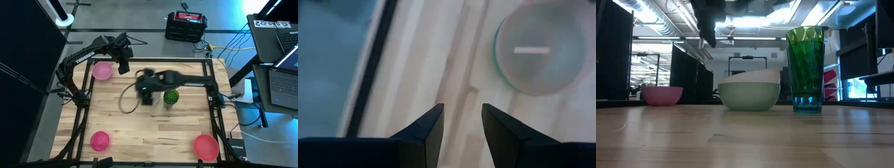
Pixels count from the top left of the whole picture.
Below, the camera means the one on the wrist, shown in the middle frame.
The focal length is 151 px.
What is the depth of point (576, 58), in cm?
32.7
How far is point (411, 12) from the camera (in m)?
0.339
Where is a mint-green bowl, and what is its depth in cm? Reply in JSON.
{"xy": [540, 49], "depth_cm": 33.0}
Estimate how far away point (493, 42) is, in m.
0.334
